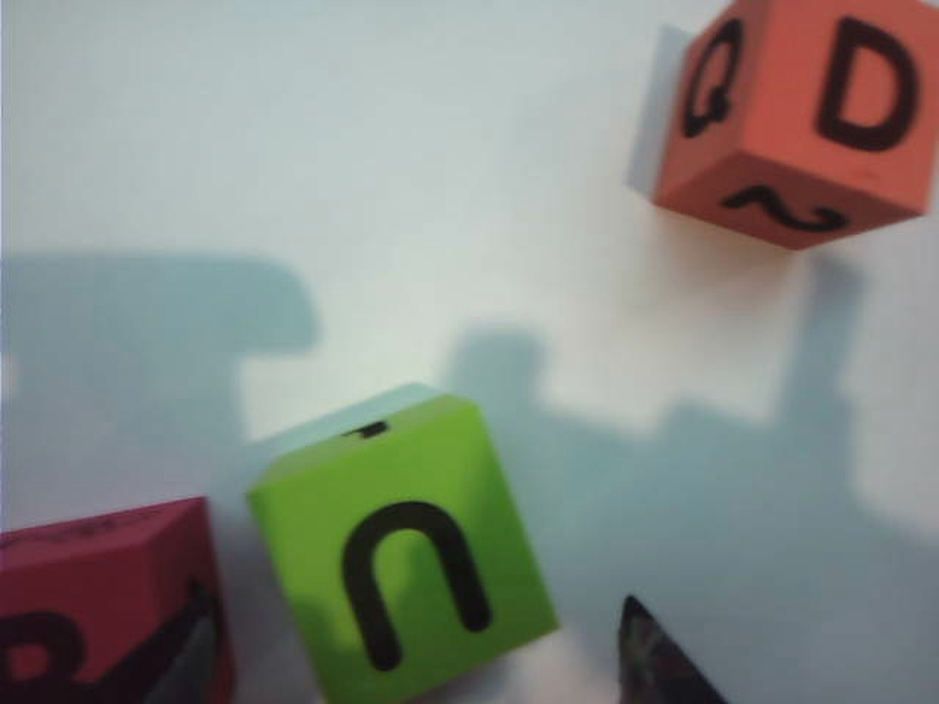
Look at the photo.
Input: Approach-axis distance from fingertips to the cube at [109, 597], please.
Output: 2.4 cm from the fingertips.
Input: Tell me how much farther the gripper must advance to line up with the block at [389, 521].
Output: Approximately 3.8 cm.
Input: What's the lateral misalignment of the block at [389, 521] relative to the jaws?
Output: 1.0 cm to the left.
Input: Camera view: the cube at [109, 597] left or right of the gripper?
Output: Going by the photo, left.
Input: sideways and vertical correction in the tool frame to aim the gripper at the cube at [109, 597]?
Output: The gripper should go 6.2 cm to the left and 2.4 cm down.
